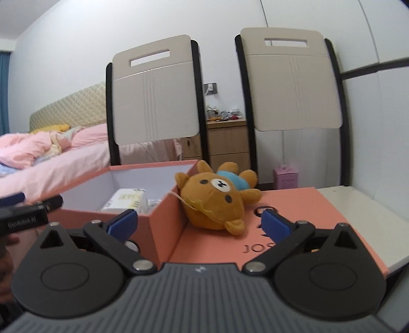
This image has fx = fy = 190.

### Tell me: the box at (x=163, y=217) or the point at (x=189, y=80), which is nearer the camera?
The box at (x=163, y=217).

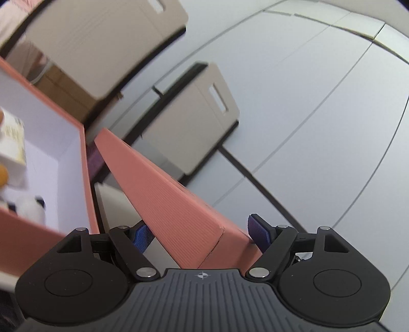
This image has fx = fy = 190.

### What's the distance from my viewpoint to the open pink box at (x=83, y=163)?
28.7 cm.

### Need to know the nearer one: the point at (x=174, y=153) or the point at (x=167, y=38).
The point at (x=167, y=38).

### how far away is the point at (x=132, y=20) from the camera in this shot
32.7 cm.

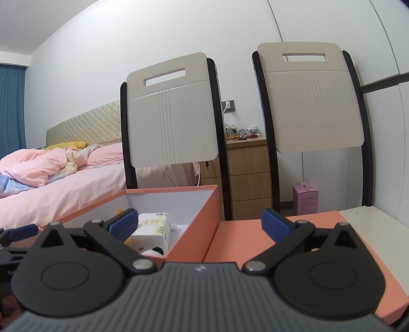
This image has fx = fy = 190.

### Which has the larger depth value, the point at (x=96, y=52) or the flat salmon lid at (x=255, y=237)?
The point at (x=96, y=52).

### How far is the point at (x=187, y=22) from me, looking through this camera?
129.4 cm.

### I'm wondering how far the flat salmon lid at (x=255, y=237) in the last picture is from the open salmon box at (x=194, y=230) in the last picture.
15.1 cm.

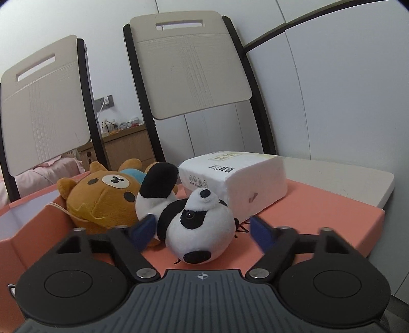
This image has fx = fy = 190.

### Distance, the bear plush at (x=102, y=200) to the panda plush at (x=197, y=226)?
10.7 cm.

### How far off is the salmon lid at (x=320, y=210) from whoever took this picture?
17.6 cm.

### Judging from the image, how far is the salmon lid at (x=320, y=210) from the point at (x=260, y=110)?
41.1 cm.

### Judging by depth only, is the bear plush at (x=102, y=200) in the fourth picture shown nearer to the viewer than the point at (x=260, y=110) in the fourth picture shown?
Yes.

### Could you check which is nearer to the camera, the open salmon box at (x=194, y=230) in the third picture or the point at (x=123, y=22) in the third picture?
The open salmon box at (x=194, y=230) in the third picture.

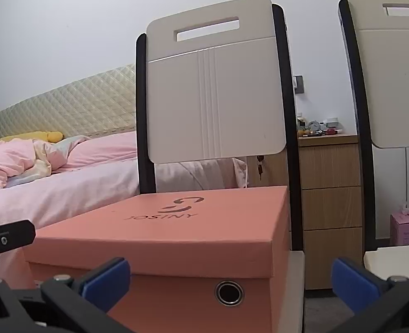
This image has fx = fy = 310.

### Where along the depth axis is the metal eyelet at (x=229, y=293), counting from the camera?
25.5 cm.

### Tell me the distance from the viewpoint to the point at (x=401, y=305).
6.3 cm.

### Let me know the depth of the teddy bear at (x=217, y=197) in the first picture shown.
29.3 cm.

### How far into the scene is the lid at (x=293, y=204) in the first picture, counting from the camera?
36.5 cm.

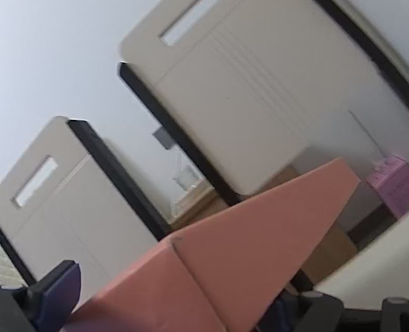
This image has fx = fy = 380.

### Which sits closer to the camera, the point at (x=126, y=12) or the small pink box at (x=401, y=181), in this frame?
The small pink box at (x=401, y=181).

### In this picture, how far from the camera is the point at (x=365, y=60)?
54.1 cm.

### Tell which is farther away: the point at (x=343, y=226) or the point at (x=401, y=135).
The point at (x=343, y=226).

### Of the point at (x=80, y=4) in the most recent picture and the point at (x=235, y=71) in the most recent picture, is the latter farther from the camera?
No.

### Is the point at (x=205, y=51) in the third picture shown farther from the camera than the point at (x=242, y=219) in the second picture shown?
Yes.

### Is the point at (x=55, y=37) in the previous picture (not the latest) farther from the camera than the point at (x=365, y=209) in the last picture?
Yes.

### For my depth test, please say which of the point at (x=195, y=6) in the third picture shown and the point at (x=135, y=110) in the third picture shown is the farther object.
The point at (x=195, y=6) in the third picture shown.

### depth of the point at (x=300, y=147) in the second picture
66.0 cm.

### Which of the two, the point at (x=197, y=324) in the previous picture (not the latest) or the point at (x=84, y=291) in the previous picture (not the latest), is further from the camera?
The point at (x=197, y=324) in the previous picture (not the latest).

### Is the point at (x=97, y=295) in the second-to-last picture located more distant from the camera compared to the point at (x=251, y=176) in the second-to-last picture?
No.

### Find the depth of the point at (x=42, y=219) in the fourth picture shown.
12.3 cm.

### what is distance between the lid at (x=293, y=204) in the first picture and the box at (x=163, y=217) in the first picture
27.5 cm.

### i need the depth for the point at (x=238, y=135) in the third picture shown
130.0 cm.

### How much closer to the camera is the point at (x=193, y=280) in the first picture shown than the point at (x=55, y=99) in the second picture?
58.4 cm.

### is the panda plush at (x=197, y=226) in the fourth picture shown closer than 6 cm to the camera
No.

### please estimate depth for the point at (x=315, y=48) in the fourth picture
30.0 cm.

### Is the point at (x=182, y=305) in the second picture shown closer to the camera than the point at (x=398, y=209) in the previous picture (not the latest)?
Yes.

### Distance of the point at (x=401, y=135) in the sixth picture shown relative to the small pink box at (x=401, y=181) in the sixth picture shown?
22.7 cm.

